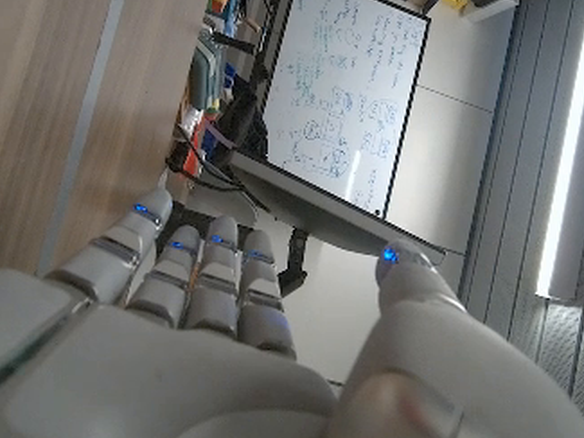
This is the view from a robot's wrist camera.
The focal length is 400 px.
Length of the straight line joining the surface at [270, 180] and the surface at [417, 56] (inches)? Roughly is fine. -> 75
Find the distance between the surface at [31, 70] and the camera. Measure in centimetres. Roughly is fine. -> 19
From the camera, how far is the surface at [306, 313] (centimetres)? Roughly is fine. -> 240
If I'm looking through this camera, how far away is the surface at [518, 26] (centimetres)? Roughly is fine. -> 257
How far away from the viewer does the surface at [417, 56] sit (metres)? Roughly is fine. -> 2.21
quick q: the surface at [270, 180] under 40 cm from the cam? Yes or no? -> No
